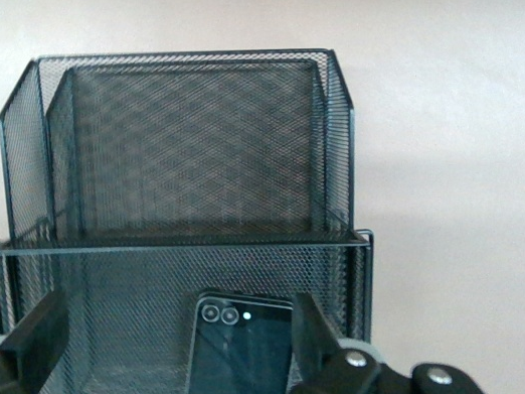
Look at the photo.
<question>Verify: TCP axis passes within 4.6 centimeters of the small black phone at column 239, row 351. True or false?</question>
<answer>false</answer>
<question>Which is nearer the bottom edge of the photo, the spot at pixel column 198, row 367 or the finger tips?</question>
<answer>the spot at pixel column 198, row 367</answer>
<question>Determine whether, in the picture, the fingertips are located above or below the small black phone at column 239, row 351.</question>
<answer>above</answer>
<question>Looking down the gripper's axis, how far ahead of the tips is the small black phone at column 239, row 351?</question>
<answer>94 millimeters</answer>
